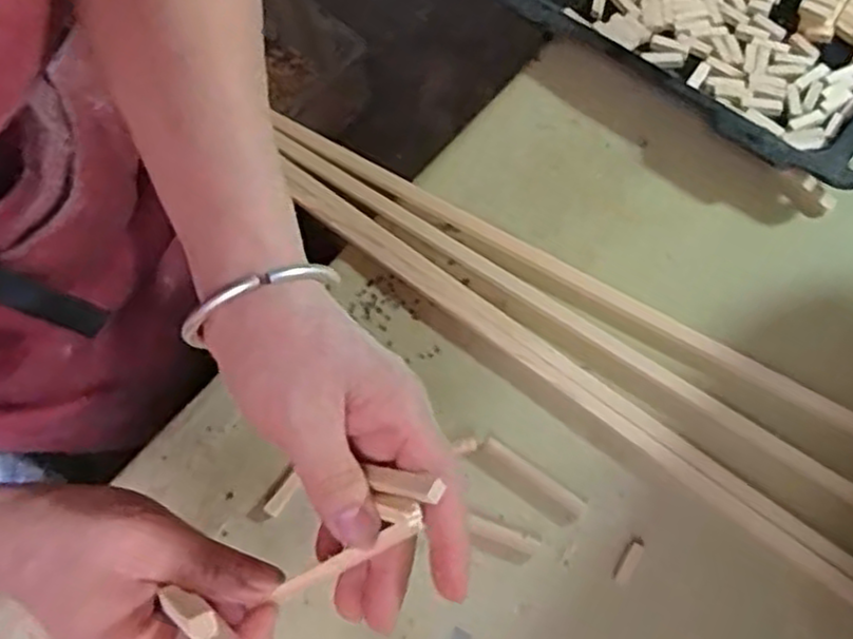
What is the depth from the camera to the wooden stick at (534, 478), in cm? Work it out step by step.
Opposite edges: (479, 447), (579, 518)
Real size parallel to the image plane ~ 7.8 cm
Size in the image = sqrt((579 - 479)**2 + (518 - 447)**2) = 123 px
Focal length ~ 740 px
Distance from the camera = focal length * real size / size in the image = 740 * 7.8 / 123 = 46.9 cm
